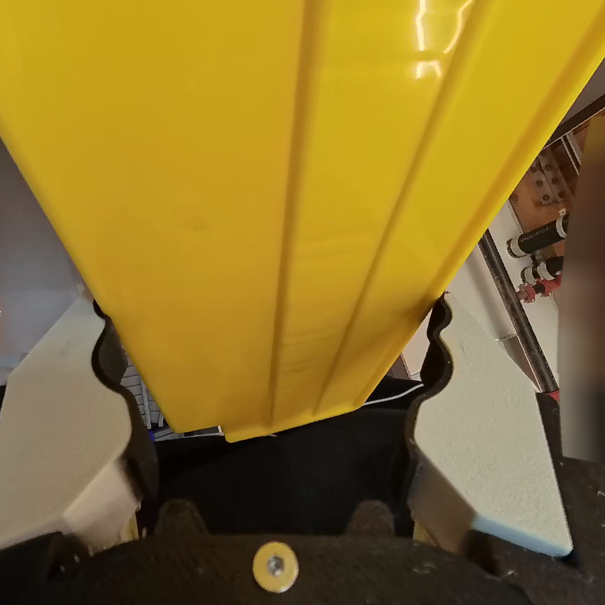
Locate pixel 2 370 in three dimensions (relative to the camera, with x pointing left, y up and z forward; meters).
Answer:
(0.244, -0.056, 0.292)

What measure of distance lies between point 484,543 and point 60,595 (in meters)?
0.06

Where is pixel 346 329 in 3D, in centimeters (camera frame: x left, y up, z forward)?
(-1.5, -1.0, 13.2)

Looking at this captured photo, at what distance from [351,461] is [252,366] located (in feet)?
0.64

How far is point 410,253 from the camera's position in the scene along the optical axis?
10.9 centimetres

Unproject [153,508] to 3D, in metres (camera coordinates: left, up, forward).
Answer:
(0.133, -0.185, 0.324)

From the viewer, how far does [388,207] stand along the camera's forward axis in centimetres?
9.5

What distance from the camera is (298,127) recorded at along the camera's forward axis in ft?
0.24

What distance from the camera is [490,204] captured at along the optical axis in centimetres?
10.0

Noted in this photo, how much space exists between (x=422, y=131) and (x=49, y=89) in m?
0.07

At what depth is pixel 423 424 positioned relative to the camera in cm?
7.6

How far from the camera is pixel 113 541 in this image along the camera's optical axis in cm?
6.5

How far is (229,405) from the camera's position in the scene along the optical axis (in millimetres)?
161

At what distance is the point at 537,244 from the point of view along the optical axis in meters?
2.01

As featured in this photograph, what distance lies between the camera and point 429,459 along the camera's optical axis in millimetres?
69

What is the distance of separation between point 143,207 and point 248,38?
3.9 cm
